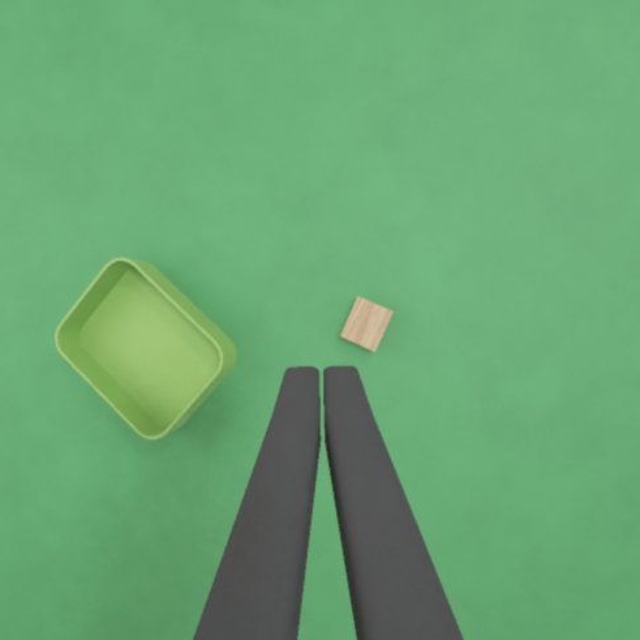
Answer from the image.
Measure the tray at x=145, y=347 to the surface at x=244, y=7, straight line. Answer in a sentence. A string stretched from the tray at x=145, y=347 to the surface at x=244, y=7 would measure 29 centimetres.
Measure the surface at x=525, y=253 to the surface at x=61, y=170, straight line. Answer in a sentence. A string stretched from the surface at x=525, y=253 to the surface at x=61, y=170 would measure 39 centimetres.
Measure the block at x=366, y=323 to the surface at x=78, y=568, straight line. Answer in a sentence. A string stretched from the block at x=366, y=323 to the surface at x=78, y=568 would measure 34 centimetres.
